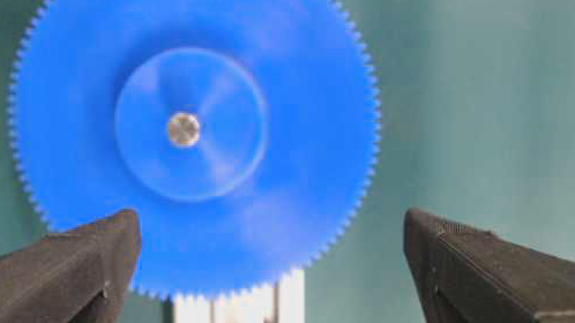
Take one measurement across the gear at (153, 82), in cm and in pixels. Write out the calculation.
Real size ~ 15.0 cm
Endpoints: (44, 4), (348, 222)
Size in the image = sqrt((348 - 44)**2 + (222 - 4)**2) = 374 px
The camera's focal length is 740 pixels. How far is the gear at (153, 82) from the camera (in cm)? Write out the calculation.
Distance from the camera = focal length * real size / size in the image = 740 * 15.0 / 374 = 29.7 cm
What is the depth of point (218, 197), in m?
0.303
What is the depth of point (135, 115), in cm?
28.9
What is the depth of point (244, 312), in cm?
34.2
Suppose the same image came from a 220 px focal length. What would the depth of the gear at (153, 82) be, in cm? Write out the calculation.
Distance from the camera = focal length * real size / size in the image = 220 * 15.0 / 374 = 8.8 cm
